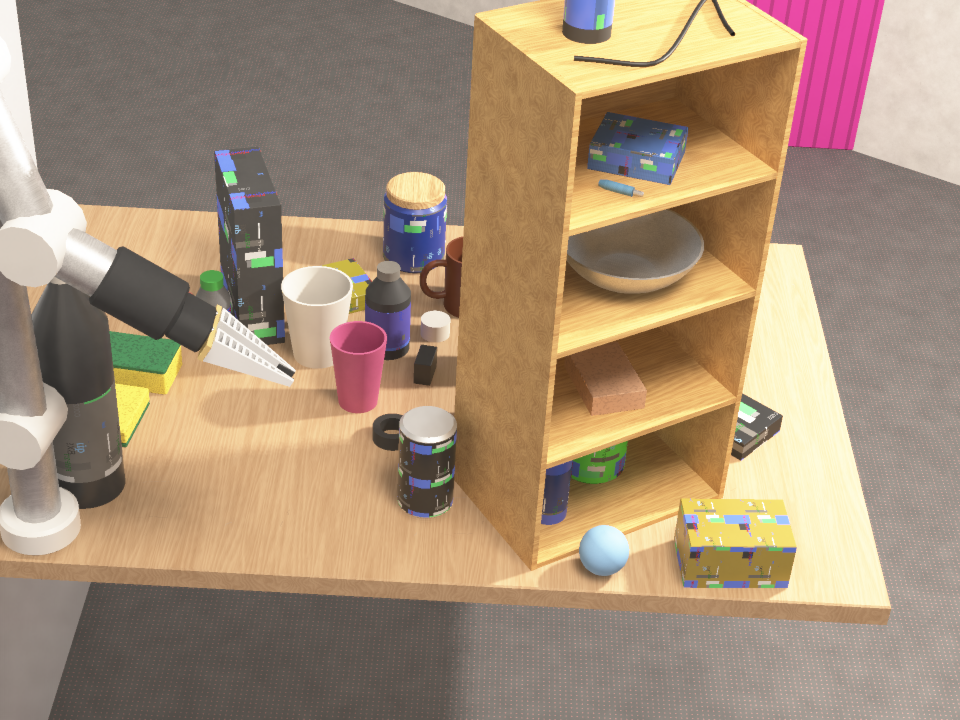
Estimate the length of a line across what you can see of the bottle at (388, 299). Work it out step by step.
Real size ~ 13.5 cm
Opposite edges: (388, 261), (388, 359)
Size in the image = 359 - 261 = 98 px
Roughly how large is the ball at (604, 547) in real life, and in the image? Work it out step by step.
Real size ~ 5.5 cm
Opposite edges: (604, 525), (604, 575)
Size in the image = 575 - 525 = 50 px
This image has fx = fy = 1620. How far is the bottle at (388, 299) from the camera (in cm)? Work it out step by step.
Depth = focal length * real size / size in the image = 1620 * 13.5 / 98 = 223.2 cm
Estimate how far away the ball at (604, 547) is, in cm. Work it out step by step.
Depth = focal length * real size / size in the image = 1620 * 5.5 / 50 = 178.2 cm
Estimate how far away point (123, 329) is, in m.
2.169
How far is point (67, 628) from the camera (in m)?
2.741
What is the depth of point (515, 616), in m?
2.880
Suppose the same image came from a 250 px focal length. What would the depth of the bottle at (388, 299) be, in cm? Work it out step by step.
Depth = focal length * real size / size in the image = 250 * 13.5 / 98 = 34.4 cm
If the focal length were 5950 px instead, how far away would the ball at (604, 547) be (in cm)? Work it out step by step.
Depth = focal length * real size / size in the image = 5950 * 5.5 / 50 = 654.5 cm
